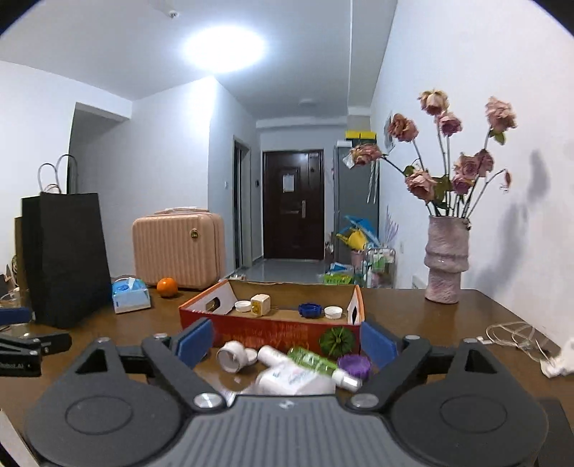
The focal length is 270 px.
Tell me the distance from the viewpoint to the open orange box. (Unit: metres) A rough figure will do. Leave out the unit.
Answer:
0.4
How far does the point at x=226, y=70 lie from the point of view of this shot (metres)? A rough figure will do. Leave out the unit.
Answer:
2.6
